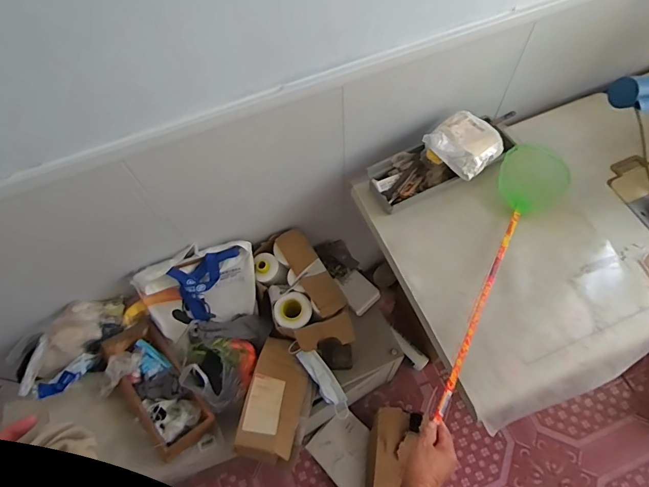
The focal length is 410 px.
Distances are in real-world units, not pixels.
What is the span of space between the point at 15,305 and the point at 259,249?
568mm

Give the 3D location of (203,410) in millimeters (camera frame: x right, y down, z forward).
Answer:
(-283, 392, 954)

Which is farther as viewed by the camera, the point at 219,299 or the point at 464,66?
the point at 219,299

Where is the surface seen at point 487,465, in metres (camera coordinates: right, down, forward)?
(0.505, 0.688, 1.261)

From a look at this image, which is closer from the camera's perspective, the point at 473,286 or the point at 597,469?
the point at 473,286

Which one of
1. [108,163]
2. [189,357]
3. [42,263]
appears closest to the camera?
[108,163]

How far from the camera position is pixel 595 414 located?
1.310 meters

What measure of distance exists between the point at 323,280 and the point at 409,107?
43.9 cm

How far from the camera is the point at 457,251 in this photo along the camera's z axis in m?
0.828

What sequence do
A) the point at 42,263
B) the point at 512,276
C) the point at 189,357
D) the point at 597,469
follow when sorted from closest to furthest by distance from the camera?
the point at 512,276, the point at 42,263, the point at 189,357, the point at 597,469

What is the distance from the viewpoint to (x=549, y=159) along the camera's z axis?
0.865 metres

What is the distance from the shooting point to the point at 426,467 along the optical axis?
561 mm

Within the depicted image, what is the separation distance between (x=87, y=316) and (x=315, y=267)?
1.860 feet

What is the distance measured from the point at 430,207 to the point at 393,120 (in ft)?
0.663

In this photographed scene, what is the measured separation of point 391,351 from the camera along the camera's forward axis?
3.504 feet

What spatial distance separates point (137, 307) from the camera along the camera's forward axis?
3.437ft

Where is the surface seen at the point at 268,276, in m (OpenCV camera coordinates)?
(-0.142, 0.083, 1.026)

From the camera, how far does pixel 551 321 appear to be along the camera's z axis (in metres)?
0.747

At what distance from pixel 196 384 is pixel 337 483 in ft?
2.169

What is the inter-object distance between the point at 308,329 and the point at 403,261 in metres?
0.299

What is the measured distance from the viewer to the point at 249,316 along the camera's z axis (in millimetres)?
1028

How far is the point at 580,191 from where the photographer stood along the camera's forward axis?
0.822 meters
